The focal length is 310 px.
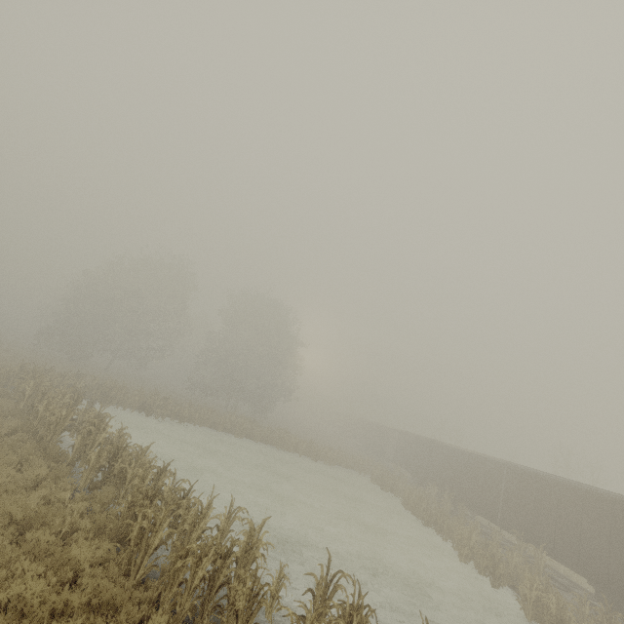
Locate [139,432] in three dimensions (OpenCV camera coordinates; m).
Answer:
(-11.68, 8.17, 21.17)

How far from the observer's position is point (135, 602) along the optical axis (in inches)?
250

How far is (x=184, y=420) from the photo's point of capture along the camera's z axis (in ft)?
91.6

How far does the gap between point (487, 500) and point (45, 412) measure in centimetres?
2519

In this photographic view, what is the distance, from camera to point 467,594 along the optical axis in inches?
529

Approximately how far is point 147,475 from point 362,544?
1116cm

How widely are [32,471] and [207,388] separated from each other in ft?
105

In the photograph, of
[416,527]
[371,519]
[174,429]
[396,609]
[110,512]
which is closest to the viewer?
[110,512]

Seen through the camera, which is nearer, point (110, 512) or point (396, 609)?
point (110, 512)

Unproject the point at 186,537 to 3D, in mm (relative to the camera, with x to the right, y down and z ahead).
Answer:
(-3322, 5985, 8273)

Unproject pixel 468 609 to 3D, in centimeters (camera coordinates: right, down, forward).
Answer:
(604, 1149, 1204)

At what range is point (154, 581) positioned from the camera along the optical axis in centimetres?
703

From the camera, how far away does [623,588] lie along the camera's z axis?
40.7 ft

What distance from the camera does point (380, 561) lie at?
13.8 meters

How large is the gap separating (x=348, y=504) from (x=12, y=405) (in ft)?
66.6

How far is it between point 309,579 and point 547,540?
1373 centimetres

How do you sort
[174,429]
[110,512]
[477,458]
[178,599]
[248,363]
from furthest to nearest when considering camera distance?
[248,363], [174,429], [477,458], [110,512], [178,599]

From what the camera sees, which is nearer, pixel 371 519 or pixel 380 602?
pixel 380 602
